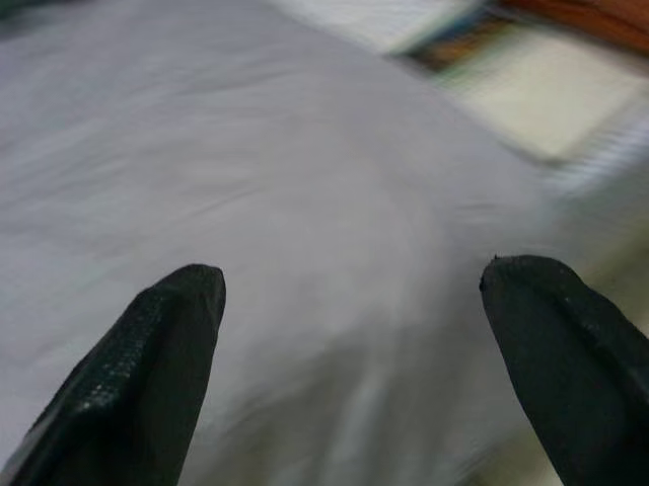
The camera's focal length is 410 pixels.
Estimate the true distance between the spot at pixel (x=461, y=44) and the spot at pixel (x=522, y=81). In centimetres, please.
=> Somewhere around 10.6 centimetres.
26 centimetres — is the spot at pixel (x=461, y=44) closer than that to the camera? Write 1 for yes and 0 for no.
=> 0
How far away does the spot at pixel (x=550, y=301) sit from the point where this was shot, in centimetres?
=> 7.4 centimetres, roughly.
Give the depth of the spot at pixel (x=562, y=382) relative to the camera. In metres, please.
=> About 0.071 metres.
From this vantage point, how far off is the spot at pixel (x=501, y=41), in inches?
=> 20.8 inches.
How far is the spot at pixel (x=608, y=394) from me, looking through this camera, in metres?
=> 0.061 metres, roughly.
